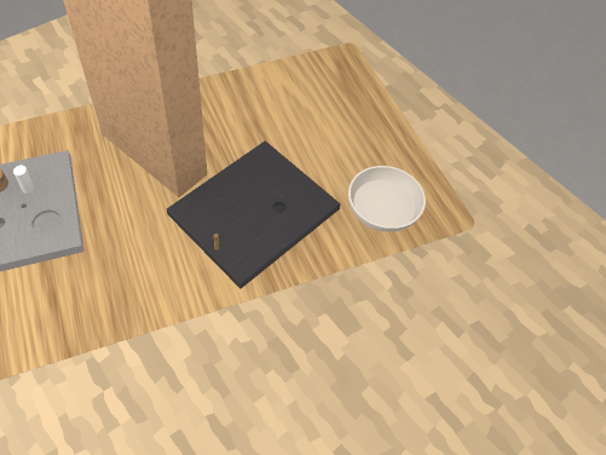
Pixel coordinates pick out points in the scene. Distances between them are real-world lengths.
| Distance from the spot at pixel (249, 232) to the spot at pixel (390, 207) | 13.0 cm |
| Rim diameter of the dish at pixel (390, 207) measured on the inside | 6.4 cm |
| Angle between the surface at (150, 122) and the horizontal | 90 degrees |
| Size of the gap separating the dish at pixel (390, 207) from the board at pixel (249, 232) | 0.8 cm |
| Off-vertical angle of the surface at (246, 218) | 90 degrees |
